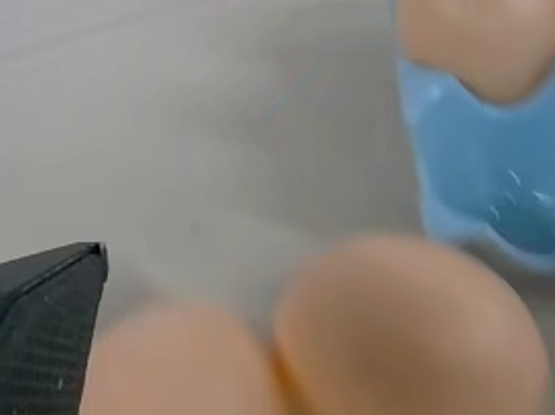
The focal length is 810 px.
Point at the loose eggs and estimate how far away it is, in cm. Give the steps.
Location: (403, 346)
Edge pixels: (304, 401), (517, 295)
Size in pixels = √((517 − 304)² + (401 − 295)²) = 238 px
Actual size ≈ 4.3 cm
Depth = focal length × actual size ÷ size in pixels = 810 × 4.3 ÷ 238 = 14.6 cm
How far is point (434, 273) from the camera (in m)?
0.143
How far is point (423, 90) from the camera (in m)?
0.190
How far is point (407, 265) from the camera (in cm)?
14.4
